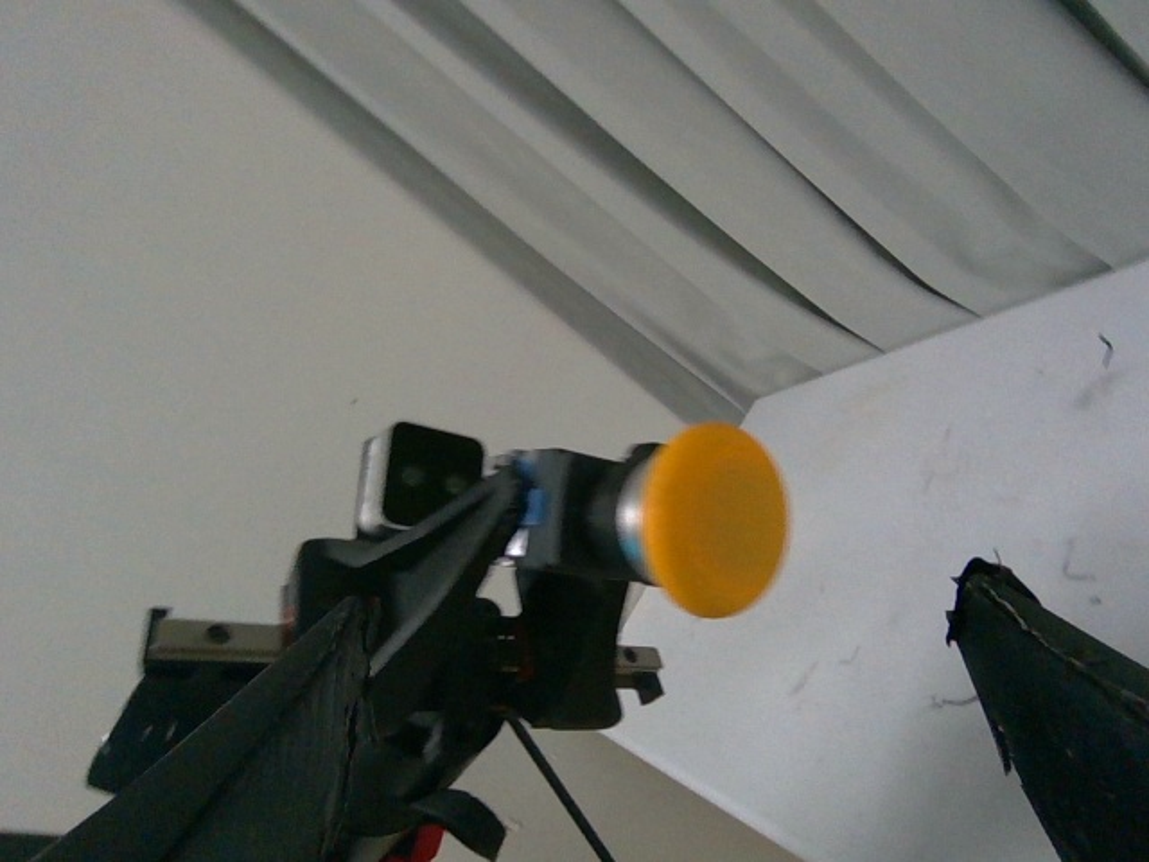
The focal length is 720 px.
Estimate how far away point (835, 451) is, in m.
0.716
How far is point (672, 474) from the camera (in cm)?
12.9
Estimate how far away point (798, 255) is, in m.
0.683
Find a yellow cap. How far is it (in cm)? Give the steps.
Pixel: (711, 494)
Opposite edges: (714, 422), (714, 616)
Size in pixels = 616 - 422 = 194 px
True size ≈ 3.5 cm
Depth = focal length · true size / size in pixels = 720 · 3.5 / 194 = 13.0 cm
